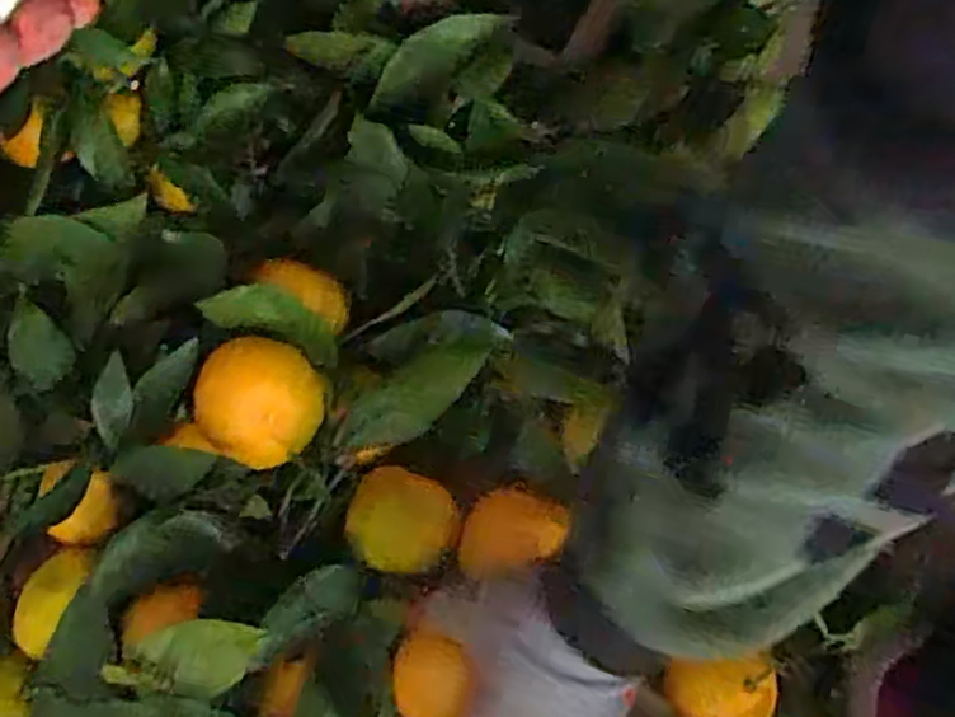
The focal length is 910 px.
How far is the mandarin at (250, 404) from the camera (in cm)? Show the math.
Opposite edges: (260, 336), (260, 471)
Actual size: about 7.2 cm
Apparent size = 471 - 336 = 135 px
Distance = focal length * actual size / apparent size = 910 * 7.2 / 135 = 48.5 cm
